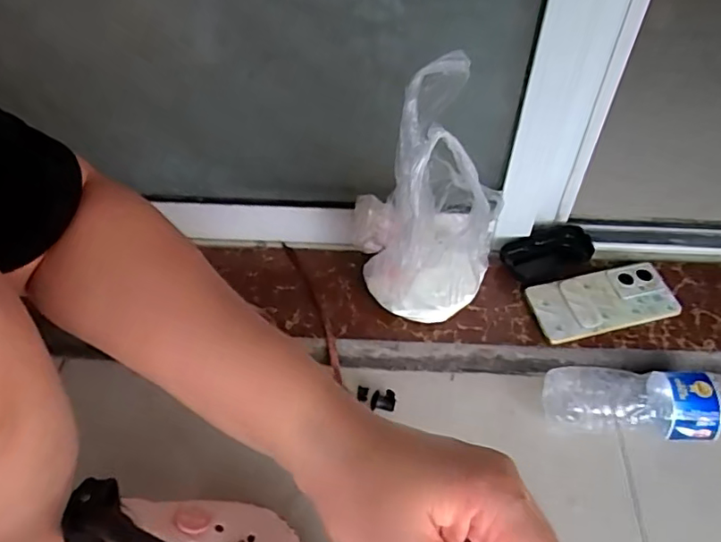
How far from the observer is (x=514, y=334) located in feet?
1.968

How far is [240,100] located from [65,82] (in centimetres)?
17.0

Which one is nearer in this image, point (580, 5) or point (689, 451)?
point (580, 5)

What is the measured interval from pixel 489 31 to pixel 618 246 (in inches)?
12.85

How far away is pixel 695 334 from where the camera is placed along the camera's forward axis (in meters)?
0.590

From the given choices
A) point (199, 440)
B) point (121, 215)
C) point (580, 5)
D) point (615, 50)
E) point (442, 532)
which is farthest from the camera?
point (199, 440)

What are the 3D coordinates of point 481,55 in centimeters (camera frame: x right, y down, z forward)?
(11.5, -20.5, 51.4)

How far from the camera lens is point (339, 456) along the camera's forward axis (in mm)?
237

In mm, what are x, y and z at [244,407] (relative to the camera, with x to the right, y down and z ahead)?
(-56, 66, 276)

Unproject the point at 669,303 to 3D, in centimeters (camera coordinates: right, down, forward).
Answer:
(34.5, 3.6, 60.1)

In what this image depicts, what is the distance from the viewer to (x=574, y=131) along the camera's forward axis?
21.64 inches

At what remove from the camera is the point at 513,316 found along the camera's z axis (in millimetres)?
614

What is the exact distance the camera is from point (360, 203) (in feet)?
1.966

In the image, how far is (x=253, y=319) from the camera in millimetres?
291

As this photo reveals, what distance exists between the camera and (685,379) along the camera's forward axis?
528 millimetres

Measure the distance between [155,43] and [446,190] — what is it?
12.31 inches

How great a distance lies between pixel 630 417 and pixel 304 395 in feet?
1.307

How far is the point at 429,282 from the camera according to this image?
589 mm

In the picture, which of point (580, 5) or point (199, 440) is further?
point (199, 440)

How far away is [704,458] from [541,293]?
0.723ft

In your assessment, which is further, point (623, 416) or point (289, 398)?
point (623, 416)

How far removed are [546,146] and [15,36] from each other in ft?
1.700

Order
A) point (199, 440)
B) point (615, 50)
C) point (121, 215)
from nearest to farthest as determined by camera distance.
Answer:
point (121, 215), point (615, 50), point (199, 440)
